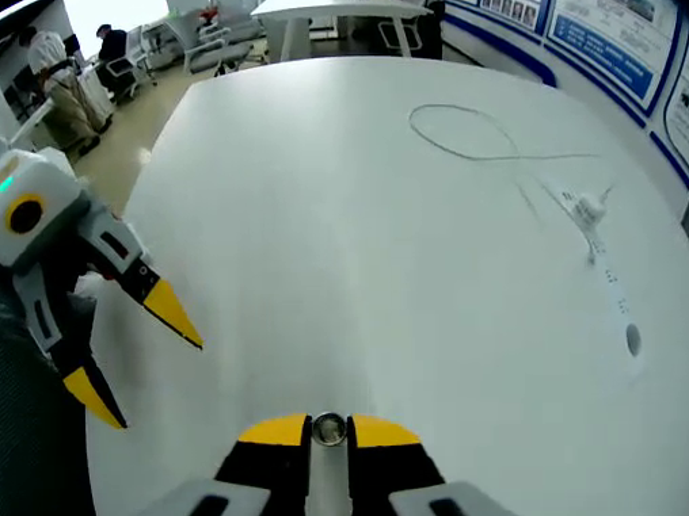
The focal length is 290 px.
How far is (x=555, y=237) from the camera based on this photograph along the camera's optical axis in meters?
0.26

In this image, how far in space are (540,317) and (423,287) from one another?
0.12 m

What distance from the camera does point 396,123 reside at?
363 millimetres

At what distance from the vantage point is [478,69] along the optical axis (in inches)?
21.53

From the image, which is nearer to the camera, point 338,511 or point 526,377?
point 338,511

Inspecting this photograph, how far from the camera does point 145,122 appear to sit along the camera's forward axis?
1.88m

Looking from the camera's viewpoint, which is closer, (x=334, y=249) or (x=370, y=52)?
(x=334, y=249)

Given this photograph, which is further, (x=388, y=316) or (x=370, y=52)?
(x=370, y=52)

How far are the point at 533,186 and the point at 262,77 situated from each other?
0.51 meters

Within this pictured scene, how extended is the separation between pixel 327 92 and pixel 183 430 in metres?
0.49

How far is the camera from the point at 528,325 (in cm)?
21.1

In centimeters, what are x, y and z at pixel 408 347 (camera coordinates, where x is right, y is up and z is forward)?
(4.9, -6.6, 20.4)

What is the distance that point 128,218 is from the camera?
279 millimetres

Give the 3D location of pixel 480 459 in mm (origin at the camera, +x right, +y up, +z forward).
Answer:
(104, -146, 154)

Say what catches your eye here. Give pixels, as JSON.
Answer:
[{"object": "small metal ring", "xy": [326, 427]}]

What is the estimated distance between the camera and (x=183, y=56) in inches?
109.21

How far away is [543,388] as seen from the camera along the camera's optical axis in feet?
0.59

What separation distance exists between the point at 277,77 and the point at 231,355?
0.51 m
